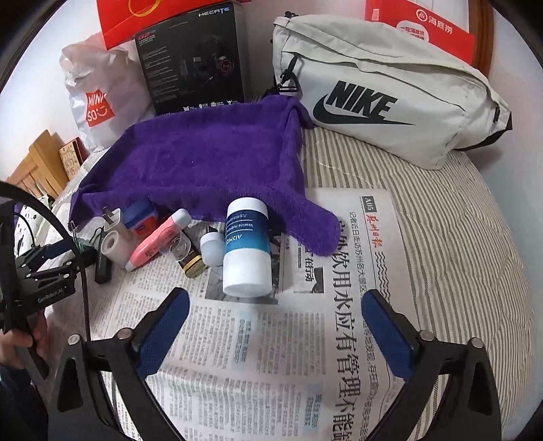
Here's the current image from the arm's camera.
the white bottle near (247, 261) longest dimension (cm)	7.9
the white bottle near (247, 261) grasp width (cm)	3.2
far object the white bottle near (247, 261) vs the white Nike bag near (368, 81)	white Nike bag
